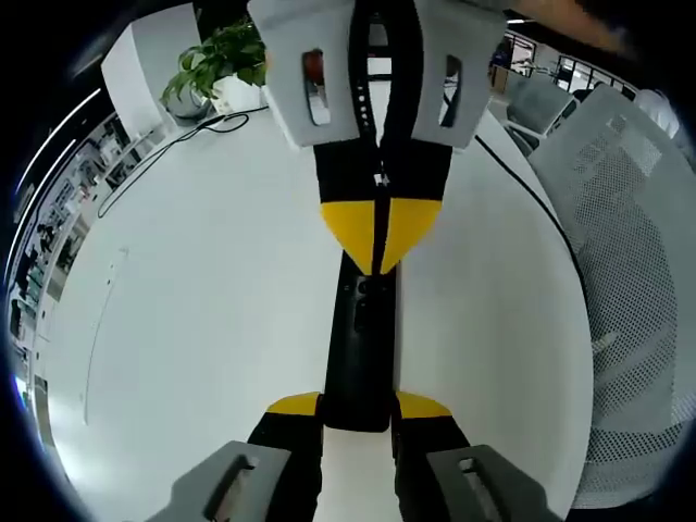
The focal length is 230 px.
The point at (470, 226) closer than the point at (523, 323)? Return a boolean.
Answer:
False
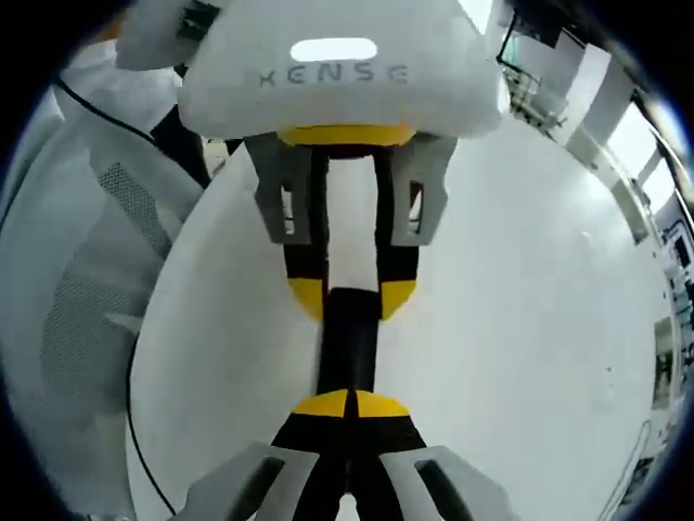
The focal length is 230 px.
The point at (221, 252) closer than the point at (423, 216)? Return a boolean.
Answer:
False
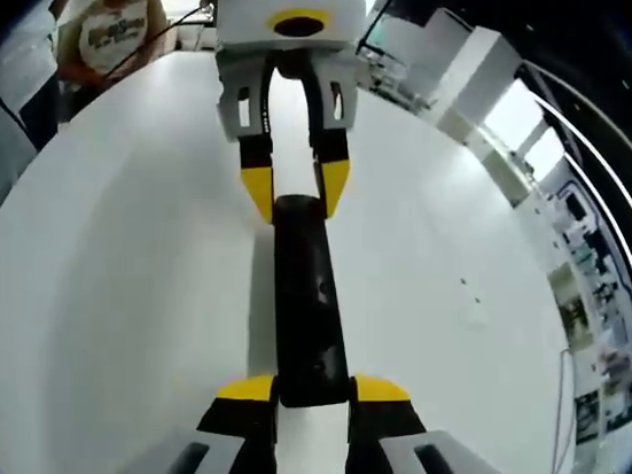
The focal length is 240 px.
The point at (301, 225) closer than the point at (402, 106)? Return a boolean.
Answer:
True
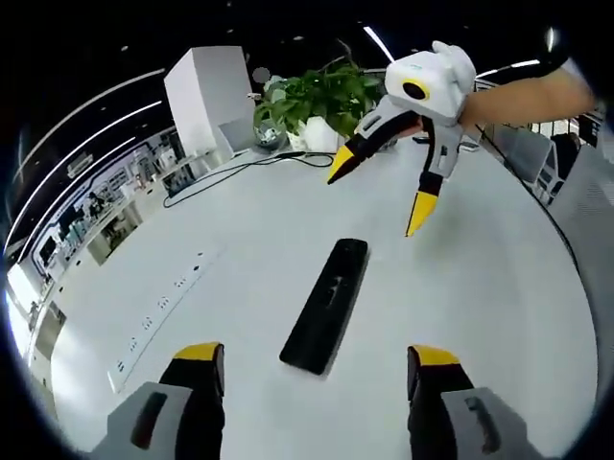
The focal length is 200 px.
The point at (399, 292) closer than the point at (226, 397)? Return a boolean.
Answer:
False
